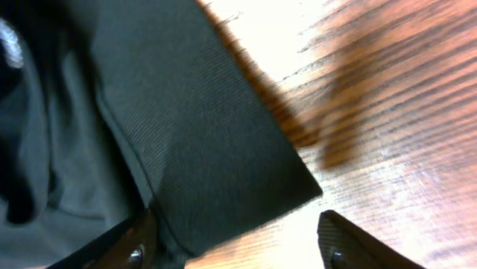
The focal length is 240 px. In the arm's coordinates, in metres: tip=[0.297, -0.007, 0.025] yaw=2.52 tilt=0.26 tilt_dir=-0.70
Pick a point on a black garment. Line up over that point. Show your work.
Black garment: pixel (138, 130)
Spot straight below the gripper: (248, 189)
Error right in the image ~ -0.055 m
Error up in the image ~ 0.024 m
Image right, in the arm's axes = (cos(yaw), sin(yaw)) = (cos(2.52), sin(2.52)) = (-0.813, 0.582)
Image up, in the arm's axes = (-sin(yaw), cos(yaw)) = (-0.582, -0.813)
Move = error right * image right + error up * image up = -0.055 * (-0.813, 0.582) + 0.024 * (-0.582, -0.813) = (0.031, -0.052) m
Goal = tip + move = (0.297, -0.007) + (0.031, -0.052) = (0.328, -0.059) m
Length of the move = sqrt(0.031**2 + (-0.052)**2) = 0.061 m
Lined up already (within 0.02 m)? 0.061 >= 0.02, so no
